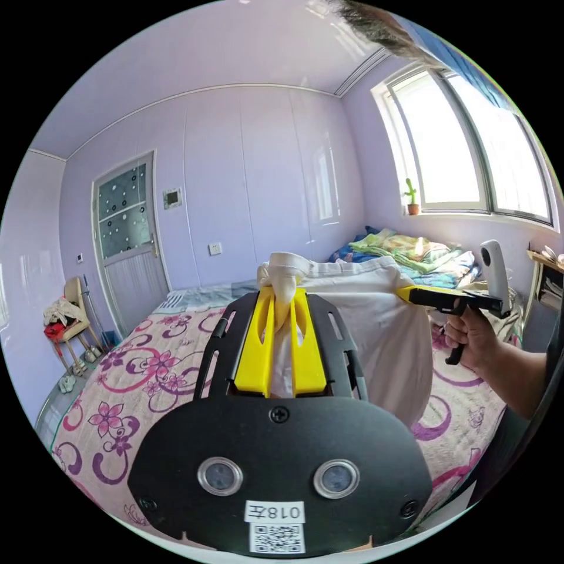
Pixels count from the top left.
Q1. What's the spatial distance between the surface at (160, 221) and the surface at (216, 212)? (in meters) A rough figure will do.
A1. 0.8 m

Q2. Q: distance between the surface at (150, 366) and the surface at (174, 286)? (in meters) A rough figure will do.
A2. 1.6 m

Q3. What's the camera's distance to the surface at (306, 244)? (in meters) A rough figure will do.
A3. 2.1 m

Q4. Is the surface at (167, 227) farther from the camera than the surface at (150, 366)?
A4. yep

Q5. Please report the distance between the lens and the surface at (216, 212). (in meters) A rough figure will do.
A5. 1.8 m

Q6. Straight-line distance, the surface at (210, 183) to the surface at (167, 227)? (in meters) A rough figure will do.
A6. 0.8 m

